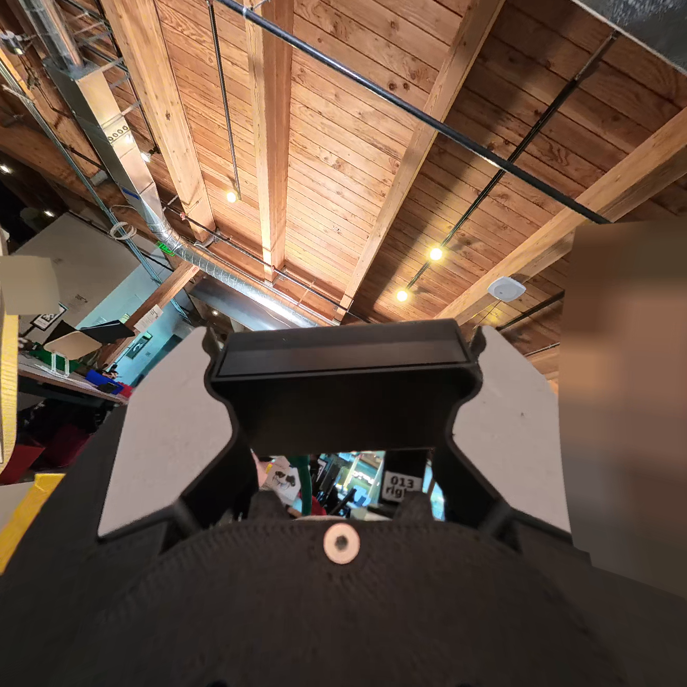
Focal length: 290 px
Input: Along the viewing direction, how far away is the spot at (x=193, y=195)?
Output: I'd say 381.3 cm.
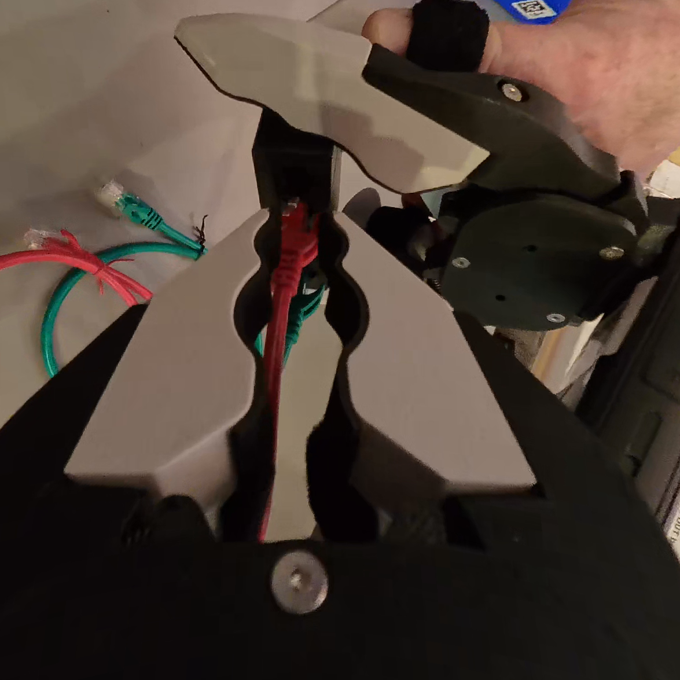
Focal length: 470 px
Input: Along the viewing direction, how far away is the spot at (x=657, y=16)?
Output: I'd say 12.8 cm.
